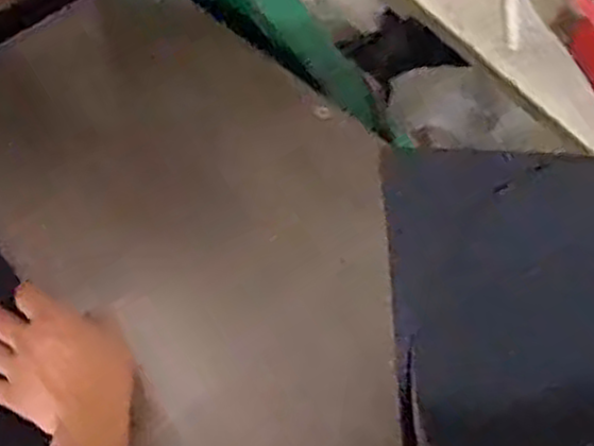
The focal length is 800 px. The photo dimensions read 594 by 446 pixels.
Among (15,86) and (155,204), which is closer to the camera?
(155,204)

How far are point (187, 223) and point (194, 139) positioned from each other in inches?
3.69

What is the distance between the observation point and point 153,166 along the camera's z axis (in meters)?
0.788

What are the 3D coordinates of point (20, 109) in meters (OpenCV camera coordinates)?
(-0.303, -0.123, 0.852)

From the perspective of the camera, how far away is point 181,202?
765 mm

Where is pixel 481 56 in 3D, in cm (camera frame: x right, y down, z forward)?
(22.0, -20.0, 95.1)

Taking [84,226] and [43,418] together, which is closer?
[43,418]

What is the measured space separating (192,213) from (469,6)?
45.4cm

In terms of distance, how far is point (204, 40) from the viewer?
843 mm

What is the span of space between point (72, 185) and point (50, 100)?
12.6cm

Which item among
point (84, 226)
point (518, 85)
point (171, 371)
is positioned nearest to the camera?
point (171, 371)

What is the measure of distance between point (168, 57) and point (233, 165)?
155 millimetres

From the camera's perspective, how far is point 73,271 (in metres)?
0.727

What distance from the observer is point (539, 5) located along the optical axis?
3.197ft

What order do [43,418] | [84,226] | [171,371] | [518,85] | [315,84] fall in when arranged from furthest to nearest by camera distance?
[518,85]
[315,84]
[84,226]
[171,371]
[43,418]

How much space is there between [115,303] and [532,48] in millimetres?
573

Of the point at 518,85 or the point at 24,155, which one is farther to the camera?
the point at 518,85

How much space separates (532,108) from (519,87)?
0.030 meters

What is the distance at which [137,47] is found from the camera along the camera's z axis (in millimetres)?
849

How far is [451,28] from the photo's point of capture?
37.82 inches

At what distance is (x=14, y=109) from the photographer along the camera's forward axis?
0.855 meters

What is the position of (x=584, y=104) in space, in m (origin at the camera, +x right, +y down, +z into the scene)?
(0.333, -0.140, 0.938)

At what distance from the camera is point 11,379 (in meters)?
0.615
